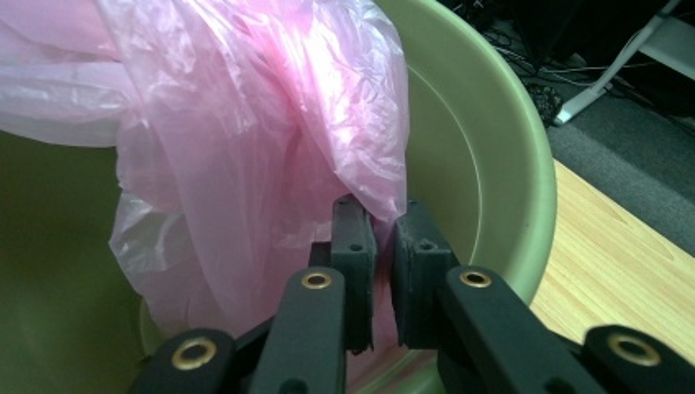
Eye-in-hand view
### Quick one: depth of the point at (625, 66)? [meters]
1.611m

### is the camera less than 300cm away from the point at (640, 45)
yep

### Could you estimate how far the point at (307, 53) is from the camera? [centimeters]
10.7cm

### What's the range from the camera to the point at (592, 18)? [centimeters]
144.0cm

